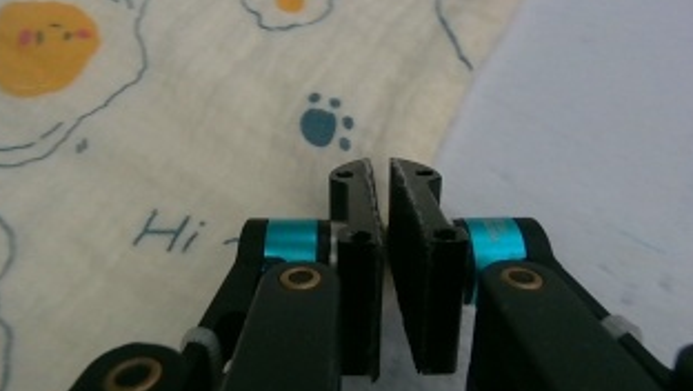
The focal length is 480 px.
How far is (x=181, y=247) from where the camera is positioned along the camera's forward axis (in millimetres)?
111

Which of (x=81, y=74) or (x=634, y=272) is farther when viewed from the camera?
(x=81, y=74)

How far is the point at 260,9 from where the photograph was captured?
0.148 m

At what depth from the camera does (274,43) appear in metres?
0.142

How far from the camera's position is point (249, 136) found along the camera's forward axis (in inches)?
4.97

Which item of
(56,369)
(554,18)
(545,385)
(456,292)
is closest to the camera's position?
(545,385)

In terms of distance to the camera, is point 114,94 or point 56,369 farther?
point 114,94

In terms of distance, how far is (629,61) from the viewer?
143 mm

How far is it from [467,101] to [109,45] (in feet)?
0.347

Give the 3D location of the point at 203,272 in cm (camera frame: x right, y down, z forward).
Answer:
(-3.3, 1.7, 10.9)

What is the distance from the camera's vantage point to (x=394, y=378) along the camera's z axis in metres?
0.099

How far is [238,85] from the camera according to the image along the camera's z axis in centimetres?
13.4

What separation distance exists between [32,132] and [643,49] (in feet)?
0.576

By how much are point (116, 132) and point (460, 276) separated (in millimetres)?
98

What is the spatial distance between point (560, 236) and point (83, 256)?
112 millimetres

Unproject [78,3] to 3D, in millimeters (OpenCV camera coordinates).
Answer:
(-85, -61, 148)

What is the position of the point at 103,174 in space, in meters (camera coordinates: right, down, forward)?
(-0.062, -0.005, 0.120)

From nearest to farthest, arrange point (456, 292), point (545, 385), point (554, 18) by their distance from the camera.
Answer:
1. point (545, 385)
2. point (456, 292)
3. point (554, 18)

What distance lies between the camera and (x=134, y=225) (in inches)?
4.48

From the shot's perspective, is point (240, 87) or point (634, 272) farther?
point (240, 87)

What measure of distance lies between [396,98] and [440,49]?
0.023 metres

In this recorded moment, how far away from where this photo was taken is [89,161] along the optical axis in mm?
121

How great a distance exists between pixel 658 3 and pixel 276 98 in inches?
4.96
